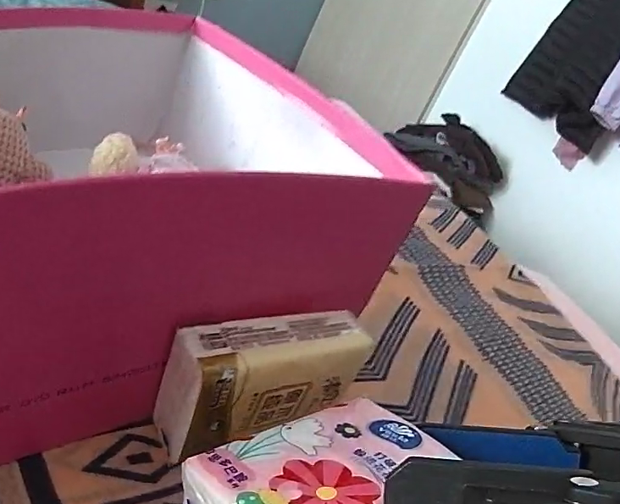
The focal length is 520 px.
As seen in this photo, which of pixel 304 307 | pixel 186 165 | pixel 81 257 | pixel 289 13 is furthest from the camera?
pixel 289 13

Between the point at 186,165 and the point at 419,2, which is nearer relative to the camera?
the point at 186,165

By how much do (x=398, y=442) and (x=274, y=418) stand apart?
1.95 inches

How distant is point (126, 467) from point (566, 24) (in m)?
1.665

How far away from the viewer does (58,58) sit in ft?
0.933

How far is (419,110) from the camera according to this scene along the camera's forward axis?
1873 millimetres

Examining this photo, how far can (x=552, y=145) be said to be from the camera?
145.9 centimetres

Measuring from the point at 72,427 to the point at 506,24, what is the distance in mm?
1819

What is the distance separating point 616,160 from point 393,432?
1453mm

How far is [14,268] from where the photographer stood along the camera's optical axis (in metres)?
0.111

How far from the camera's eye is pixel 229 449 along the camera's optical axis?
13.4cm

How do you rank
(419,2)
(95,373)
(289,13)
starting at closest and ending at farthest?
(95,373), (419,2), (289,13)

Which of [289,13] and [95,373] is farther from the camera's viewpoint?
[289,13]

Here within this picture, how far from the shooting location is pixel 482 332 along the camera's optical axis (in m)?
0.324

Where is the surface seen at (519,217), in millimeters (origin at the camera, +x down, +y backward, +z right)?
(-136, -1550, 643)

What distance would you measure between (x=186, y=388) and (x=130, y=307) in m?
0.033

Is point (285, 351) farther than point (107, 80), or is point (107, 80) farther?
point (107, 80)

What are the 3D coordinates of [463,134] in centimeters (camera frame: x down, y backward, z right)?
(-38.2, -153.8, 45.3)

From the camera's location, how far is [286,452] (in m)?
0.135

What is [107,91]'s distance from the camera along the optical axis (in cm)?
32.2

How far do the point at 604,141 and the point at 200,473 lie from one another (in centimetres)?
152.8

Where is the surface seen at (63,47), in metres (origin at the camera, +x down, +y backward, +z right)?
(-0.137, -0.283, -0.150)

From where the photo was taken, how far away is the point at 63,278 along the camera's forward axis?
0.401ft
